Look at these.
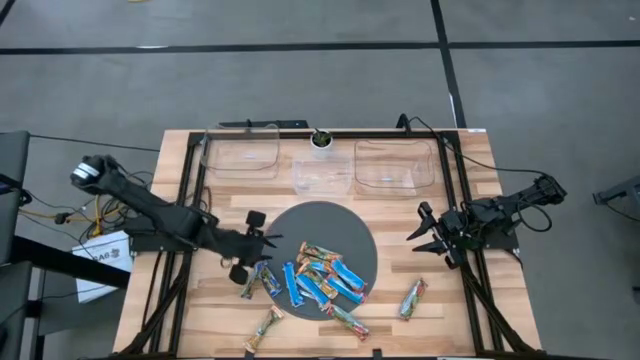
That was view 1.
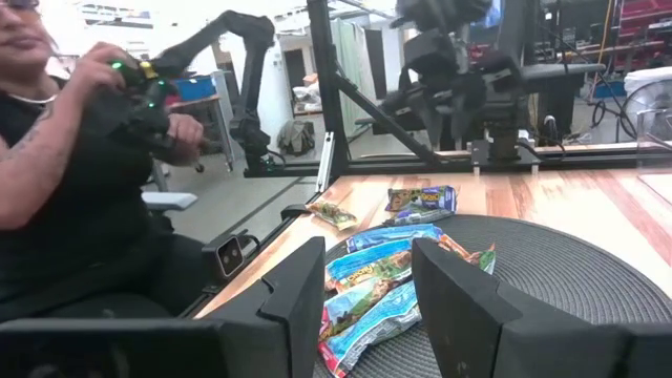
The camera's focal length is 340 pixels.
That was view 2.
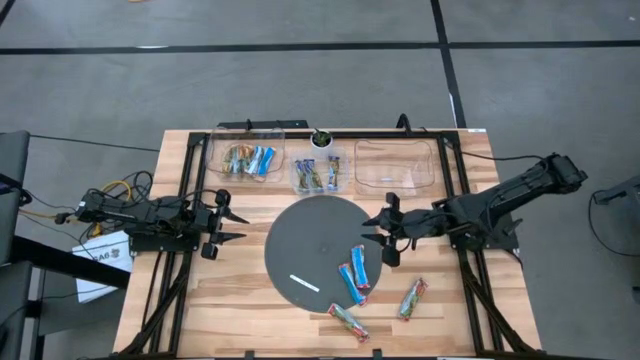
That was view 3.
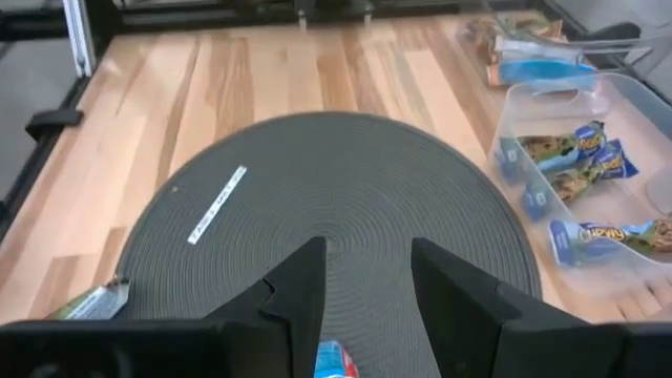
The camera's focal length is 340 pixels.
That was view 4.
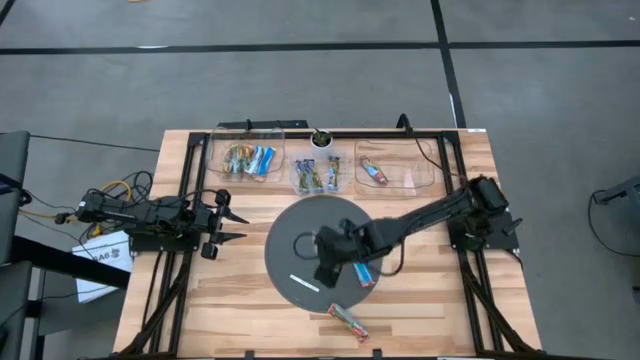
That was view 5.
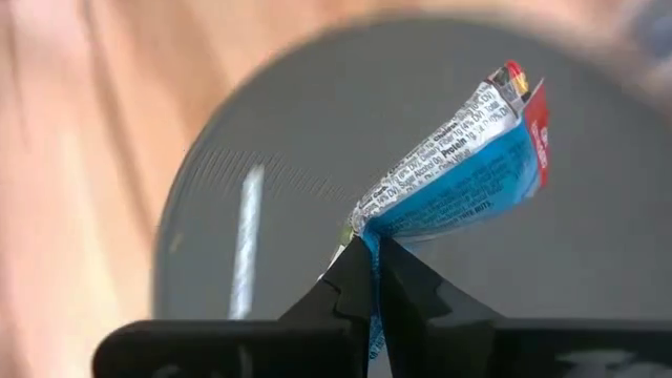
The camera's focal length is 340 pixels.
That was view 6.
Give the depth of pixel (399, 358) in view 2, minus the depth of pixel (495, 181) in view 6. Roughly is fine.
195 mm
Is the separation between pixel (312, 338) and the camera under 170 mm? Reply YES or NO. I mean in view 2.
YES
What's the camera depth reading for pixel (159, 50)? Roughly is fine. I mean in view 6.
285 mm
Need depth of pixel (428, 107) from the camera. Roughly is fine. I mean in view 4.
442 mm
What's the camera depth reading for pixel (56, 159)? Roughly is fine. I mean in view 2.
574 mm
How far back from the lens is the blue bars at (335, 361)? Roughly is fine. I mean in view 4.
236 mm
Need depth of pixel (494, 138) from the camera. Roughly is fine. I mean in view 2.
677 mm
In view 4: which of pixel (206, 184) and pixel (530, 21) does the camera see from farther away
pixel (530, 21)
